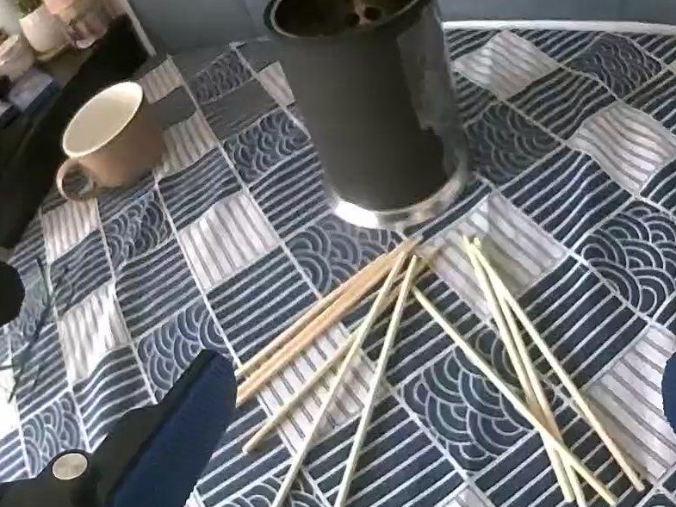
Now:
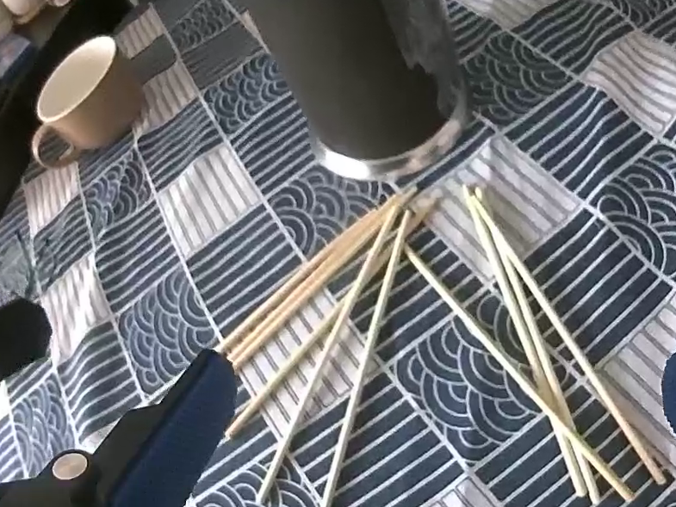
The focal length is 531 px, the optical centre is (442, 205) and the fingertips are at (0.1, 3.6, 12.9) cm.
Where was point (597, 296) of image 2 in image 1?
[582, 330]
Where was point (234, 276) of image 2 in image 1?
[253, 309]
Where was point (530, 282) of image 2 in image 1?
[522, 318]
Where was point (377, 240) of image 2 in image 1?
[387, 281]
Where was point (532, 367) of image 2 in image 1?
[525, 391]
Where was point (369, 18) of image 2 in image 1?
[392, 85]
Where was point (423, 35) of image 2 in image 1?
[435, 102]
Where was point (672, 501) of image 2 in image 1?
[651, 505]
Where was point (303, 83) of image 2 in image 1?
[328, 139]
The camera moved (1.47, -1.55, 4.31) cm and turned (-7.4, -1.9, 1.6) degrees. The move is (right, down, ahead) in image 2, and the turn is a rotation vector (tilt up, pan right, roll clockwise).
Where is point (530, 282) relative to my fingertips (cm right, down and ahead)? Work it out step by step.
Match in image 1: (522, 318)
Lens distortion: small
Corrected for the turn = (522, 318) rotated by (7.4, 1.9, -1.6) degrees = (541, 246)
Parallax in y = 246 - 282 = -36 px
Pixels from centre = 246 - 205 = 41 px
Depth = (focal length × move down - pixels from centre × move ahead) / parallax = (531 × (-1.55) - 41 × 4.31) / (-36) = (-823.05 - 176.71) / (-36) = -999.76 / (-36) = 27.8 cm
Right of the camera = (x - centre x) × depth / focal length = (530 - 442) × 27.8 / 531 = 4.6 cm
Down from the camera = (y - centre y) × depth / focal length = (282 - 205) × 27.8 / 531 = 4.0 cm
Offset = (right, down, depth) - fingertips = (4.6, 4.0, 27.8) - (0.1, 3.6, 12.9) = (4.5, 0.4, 14.9) cm
Between the fingers? no
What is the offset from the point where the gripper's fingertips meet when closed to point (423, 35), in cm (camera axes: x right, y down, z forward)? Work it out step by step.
Match in image 1: (435, 102)
Lens distortion: small
Corrected for the turn = (435, 102) rotated by (7.4, 1.9, -1.6) degrees = (449, 29)
Parallax in x = 449 - 423 = 26 px
Pixels from centre = 449 - 442 = 7 px
Depth = (focal length × move right - pixels from centre × move ahead) / parallax = (531 × 1.47 - 7 × 4.31) / 26 = (780.57 - 30.17) / 26 = 750.4 / 26 = 28.9 cm
Right of the camera ≈ -1.1 cm
Down from the camera ≈ -9.6 cm
Offset = (right, down, depth) - fingertips = (-1.1, -9.6, 28.9) - (0.1, 3.6, 12.9) = (-1.2, -13.2, 16.0) cm
Between the fingers? no
